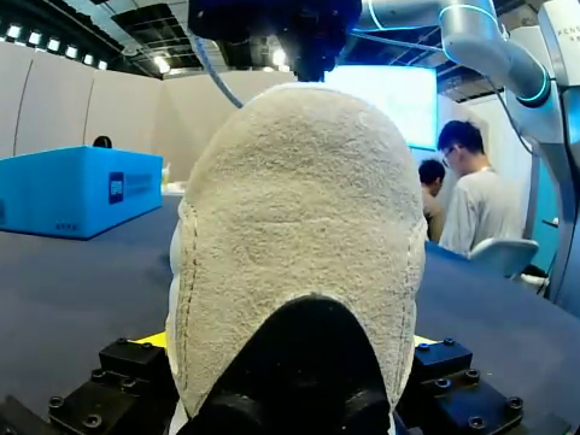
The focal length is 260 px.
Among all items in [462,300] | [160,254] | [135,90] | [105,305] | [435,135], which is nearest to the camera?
[105,305]

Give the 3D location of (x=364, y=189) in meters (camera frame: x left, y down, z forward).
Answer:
(-0.018, -0.007, 0.061)

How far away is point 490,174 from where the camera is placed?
761 millimetres

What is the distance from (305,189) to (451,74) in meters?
4.57

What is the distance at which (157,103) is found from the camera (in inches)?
90.93

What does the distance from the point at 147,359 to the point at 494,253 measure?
0.96 metres

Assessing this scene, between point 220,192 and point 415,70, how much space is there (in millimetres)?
2027

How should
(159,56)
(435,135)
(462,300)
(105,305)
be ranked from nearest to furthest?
1. (105,305)
2. (462,300)
3. (435,135)
4. (159,56)

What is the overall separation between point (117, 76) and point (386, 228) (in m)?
2.84

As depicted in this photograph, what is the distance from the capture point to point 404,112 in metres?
1.60

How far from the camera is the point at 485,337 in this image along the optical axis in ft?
0.48

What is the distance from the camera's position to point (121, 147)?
82.32 inches

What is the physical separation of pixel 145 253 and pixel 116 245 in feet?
0.21

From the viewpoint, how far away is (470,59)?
0.31m

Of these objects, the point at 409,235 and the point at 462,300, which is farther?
the point at 462,300

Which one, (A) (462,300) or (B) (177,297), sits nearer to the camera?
(B) (177,297)

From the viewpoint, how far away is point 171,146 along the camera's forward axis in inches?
94.33

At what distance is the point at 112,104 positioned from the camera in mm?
1871

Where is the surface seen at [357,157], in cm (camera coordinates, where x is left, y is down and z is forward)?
(-1.7, -1.5, 6.1)

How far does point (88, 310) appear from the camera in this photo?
141 mm

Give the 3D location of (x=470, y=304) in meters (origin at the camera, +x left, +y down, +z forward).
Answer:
(-0.192, 0.089, 0.209)

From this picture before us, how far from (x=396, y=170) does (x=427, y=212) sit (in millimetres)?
1771
